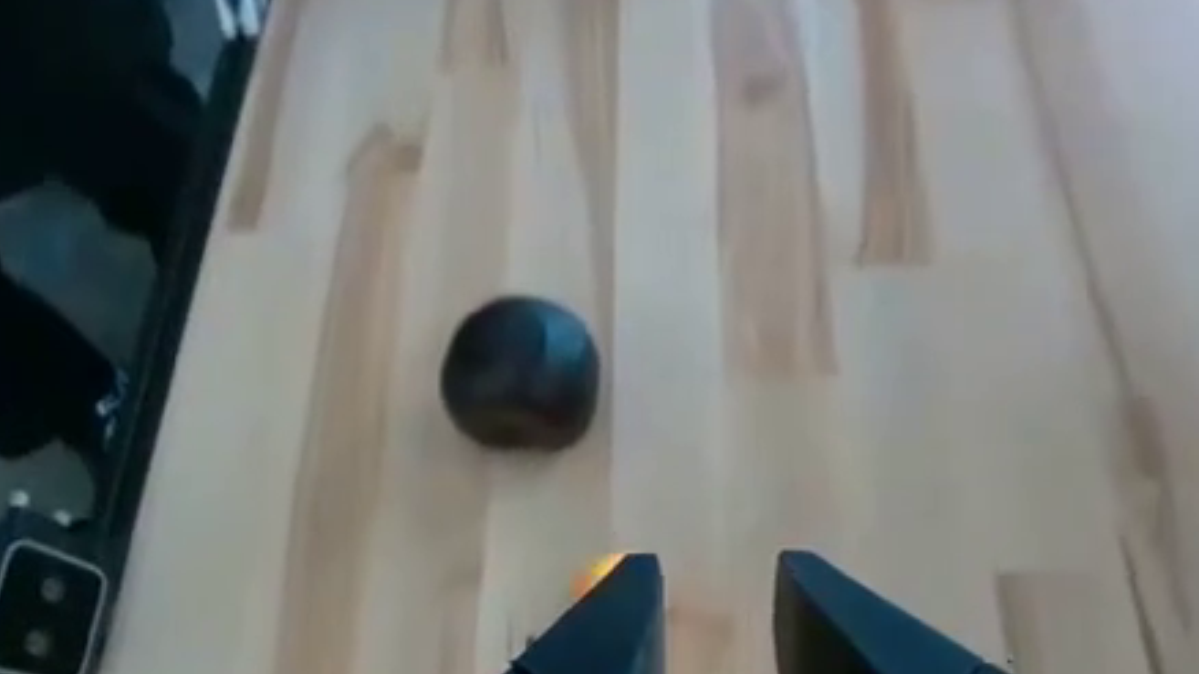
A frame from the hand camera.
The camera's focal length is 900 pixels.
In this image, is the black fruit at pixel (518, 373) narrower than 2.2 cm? no
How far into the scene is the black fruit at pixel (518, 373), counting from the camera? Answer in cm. 30.0 cm
